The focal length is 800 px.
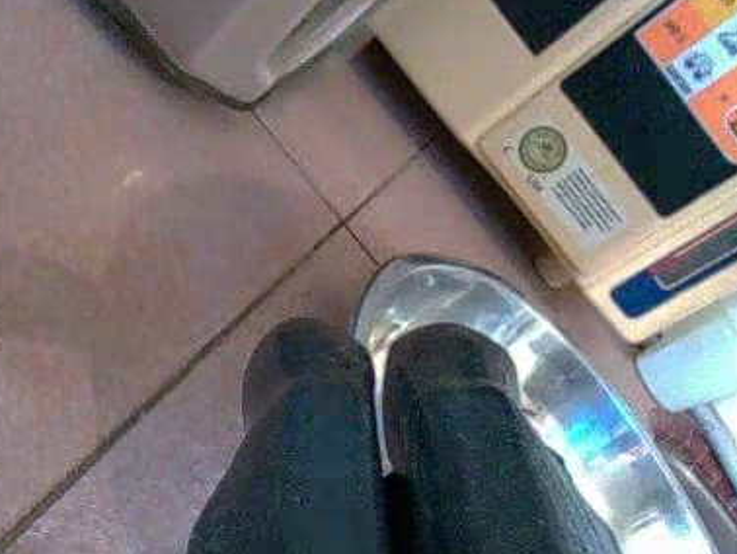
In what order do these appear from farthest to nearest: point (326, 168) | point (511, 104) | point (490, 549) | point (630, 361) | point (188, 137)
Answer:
1. point (630, 361)
2. point (511, 104)
3. point (326, 168)
4. point (188, 137)
5. point (490, 549)

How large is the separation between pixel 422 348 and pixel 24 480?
74mm

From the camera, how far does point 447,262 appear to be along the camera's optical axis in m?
0.236

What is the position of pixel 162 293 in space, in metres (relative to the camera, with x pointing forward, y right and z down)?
(0.175, -0.047, 0.004)

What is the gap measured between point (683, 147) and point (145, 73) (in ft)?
0.695

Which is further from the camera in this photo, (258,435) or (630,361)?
(630,361)

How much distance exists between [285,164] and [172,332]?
9.6 centimetres

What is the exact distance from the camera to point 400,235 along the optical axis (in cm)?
28.8

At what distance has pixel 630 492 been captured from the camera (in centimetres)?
26.9

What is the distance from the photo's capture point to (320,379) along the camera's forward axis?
8.2 cm

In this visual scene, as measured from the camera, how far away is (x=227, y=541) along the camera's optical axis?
63mm

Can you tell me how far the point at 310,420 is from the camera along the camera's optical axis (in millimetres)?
73

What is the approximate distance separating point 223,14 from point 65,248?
0.076 meters

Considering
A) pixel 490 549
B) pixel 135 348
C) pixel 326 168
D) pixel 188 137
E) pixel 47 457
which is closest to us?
pixel 490 549

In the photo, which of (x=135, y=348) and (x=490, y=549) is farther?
(x=135, y=348)

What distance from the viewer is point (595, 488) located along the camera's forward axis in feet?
0.882

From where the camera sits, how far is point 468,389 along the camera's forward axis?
0.081 metres

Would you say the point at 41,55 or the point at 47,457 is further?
the point at 41,55

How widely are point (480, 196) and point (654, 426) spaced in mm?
159

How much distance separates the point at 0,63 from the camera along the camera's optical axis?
0.175 meters

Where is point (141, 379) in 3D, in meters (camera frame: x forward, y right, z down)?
(0.155, -0.046, 0.021)

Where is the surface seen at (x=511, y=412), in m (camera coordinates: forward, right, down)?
(0.077, 0.014, 0.013)

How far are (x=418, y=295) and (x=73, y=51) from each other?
0.373ft
